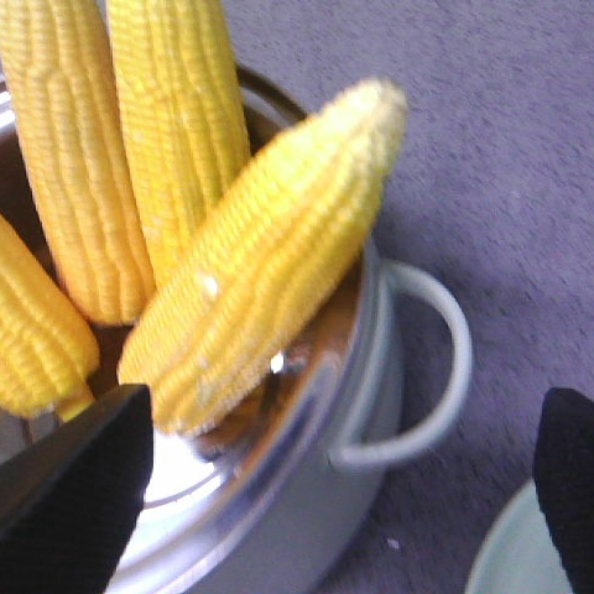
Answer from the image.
Q: You're looking through the wrist camera. How would you move to aim straight at the light green plate? Use m.
A: right: 0.074; down: 0.142
Q: from the fingertips, is the corn at pixel (286, 232) under 0.1 m away
A: Yes
Q: Would moving the gripper 0.05 m in its pointing direction leave it still before the light green plate?
A: Yes
